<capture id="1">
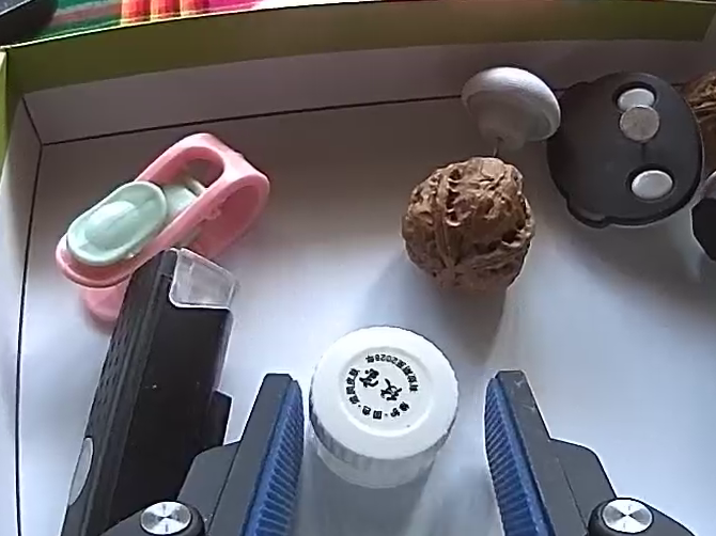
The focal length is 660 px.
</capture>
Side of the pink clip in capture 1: left.
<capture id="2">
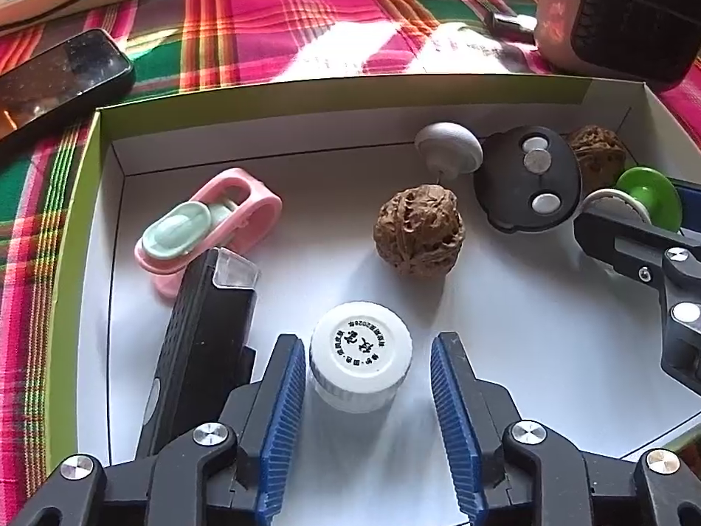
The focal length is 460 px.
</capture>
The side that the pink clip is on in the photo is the left.
